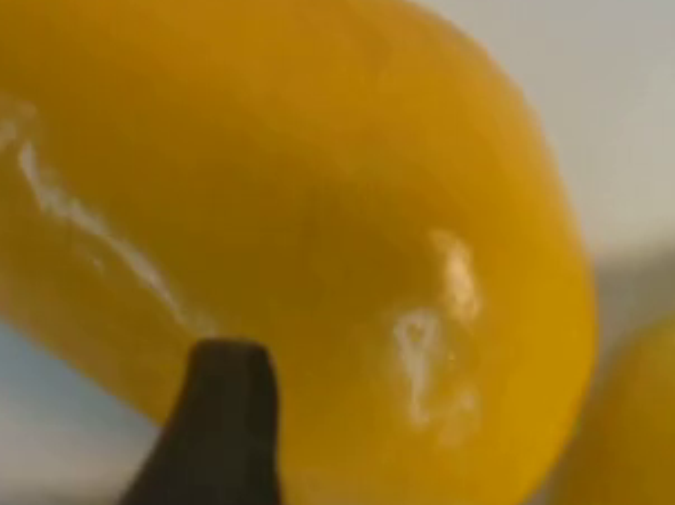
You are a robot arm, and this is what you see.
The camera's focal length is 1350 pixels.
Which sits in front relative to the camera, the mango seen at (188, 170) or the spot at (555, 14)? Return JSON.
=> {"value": "mango seen at (188, 170)"}
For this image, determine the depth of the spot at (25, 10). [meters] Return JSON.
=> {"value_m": 0.155}
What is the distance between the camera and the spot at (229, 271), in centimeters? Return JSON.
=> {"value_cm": 16.0}
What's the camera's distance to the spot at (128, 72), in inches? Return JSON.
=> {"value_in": 6.1}
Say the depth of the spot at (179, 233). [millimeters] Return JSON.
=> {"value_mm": 159}
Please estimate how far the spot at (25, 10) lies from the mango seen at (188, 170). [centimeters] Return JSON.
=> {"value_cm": 2.7}
